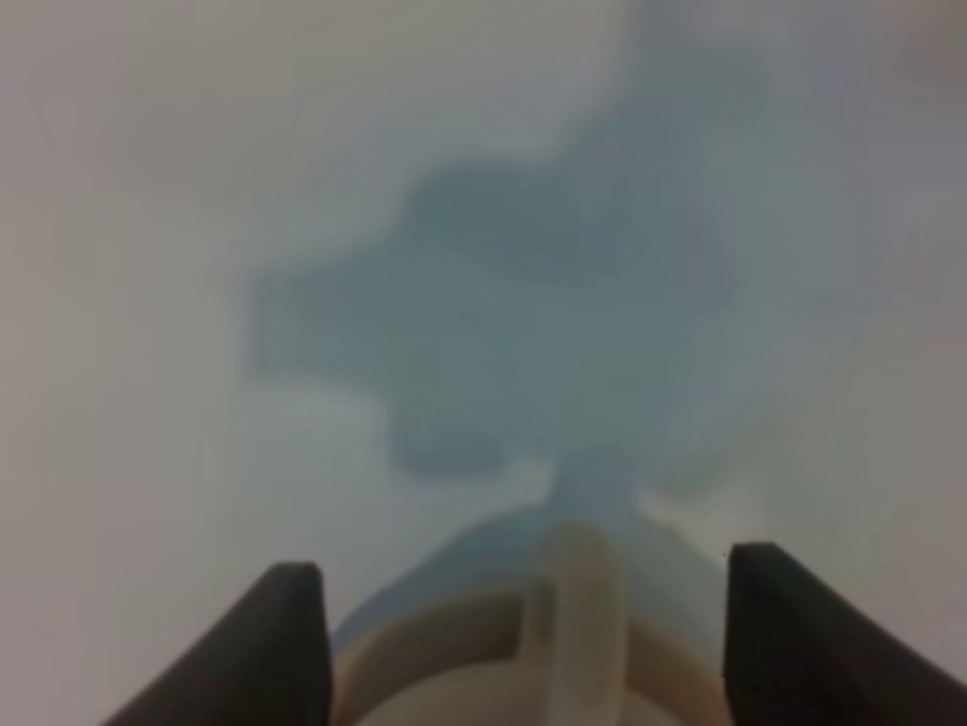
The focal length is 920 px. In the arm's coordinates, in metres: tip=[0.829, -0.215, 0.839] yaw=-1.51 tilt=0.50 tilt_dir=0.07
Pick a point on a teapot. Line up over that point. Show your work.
Teapot: pixel (438, 666)
Where the gripper would land: (485, 537)
Error right in the picture ≈ -0.010 m
Error up in the picture ≈ -0.027 m
Picture right, in the arm's axes = (cos(yaw), sin(yaw)) = (cos(-1.51), sin(-1.51)) = (0.061, -0.998)
Picture up, in the arm's axes = (-sin(yaw), cos(yaw)) = (0.998, 0.061)
Move = error right × picture right + error up × picture up = -0.010 × (0.061, -0.998) + (-0.027) × (0.998, 0.061) = (-0.028, 0.008) m
Target = tip + move = (0.829, -0.215) + (-0.028, 0.008) = (0.801, -0.207) m
Length of the move = √((-0.028)² + 0.008²) = 0.029 m
Lined up before the move (within 0.02 m)? 0.029 ≥ 0.02, so no
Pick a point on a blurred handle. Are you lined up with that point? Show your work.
Blurred handle: pixel (582, 598)
Where the gripper would land: (485, 537)
Error right in the picture ≈ 0.021 m
Error up in the picture ≈ -0.012 m
Picture right, in the arm's axes = (cos(yaw), sin(yaw)) = (cos(-1.51), sin(-1.51)) = (0.061, -0.998)
Picture up, in the arm's axes = (-sin(yaw), cos(yaw)) = (0.998, 0.061)
Move = error right × picture right + error up × picture up = 0.021 × (0.061, -0.998) + (-0.012) × (0.998, 0.061) = (-0.011, -0.022) m
Target = tip + move = (0.829, -0.215) + (-0.011, -0.022) = (0.818, -0.237) m
Length of the move = √((-0.011)² + (-0.022)²) = 0.025 m
Lined up (within 0.02 m)? 0.025 ≥ 0.02, so no
